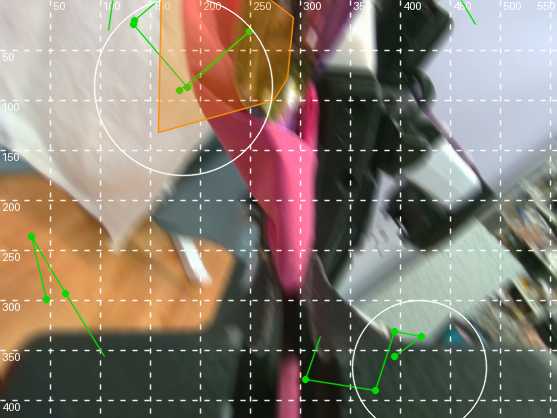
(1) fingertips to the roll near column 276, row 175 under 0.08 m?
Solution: Yes.
